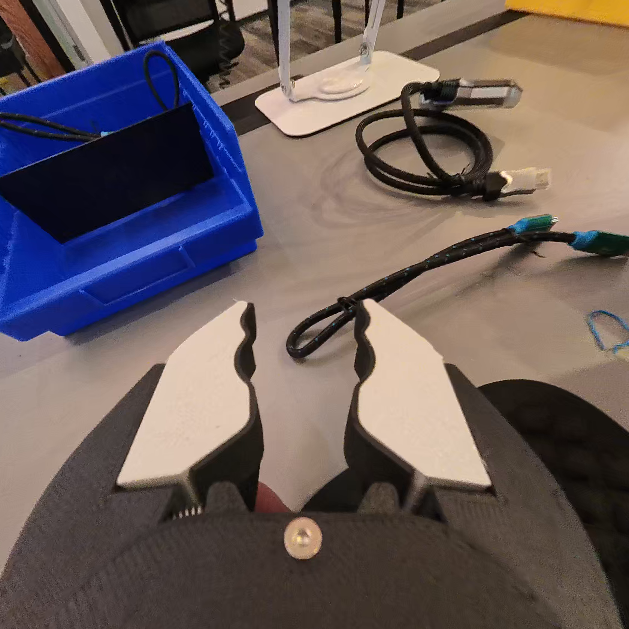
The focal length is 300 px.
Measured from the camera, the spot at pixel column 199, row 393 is 0.079 m away.
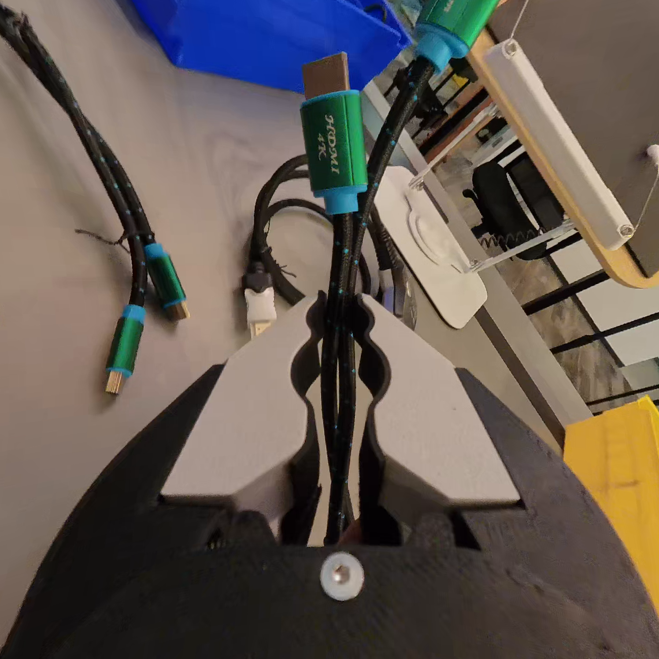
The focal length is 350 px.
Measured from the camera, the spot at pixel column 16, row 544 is 0.133 m away.
